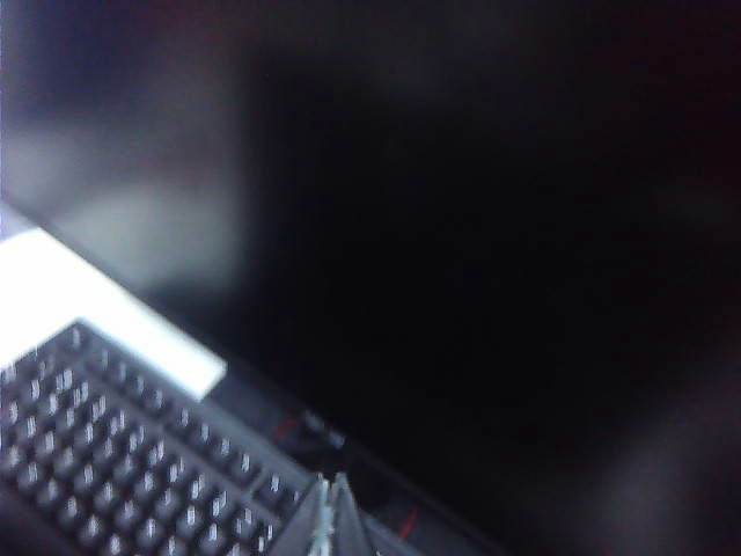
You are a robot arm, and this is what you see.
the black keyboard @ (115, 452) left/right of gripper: Left
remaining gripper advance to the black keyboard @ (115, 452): 17 centimetres
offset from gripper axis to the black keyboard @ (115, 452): 17 centimetres to the left, 20 centimetres down
